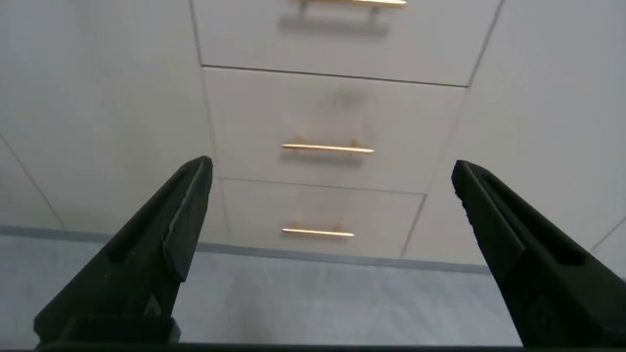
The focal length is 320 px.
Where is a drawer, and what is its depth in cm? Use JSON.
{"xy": [414, 43], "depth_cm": 38.5}
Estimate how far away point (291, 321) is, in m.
0.670
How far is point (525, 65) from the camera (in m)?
0.391
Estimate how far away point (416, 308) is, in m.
0.698
